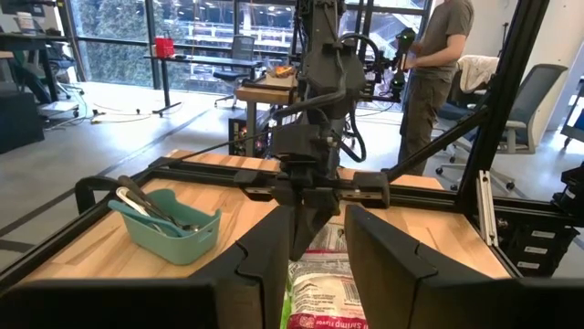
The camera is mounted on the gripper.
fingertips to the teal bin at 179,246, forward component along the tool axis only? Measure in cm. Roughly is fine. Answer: Approx. 26 centimetres.
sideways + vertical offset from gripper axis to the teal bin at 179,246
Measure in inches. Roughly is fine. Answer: The sideways and vertical offset from the gripper's axis to the teal bin at 179,246 is 7 inches to the left and 8 inches down.
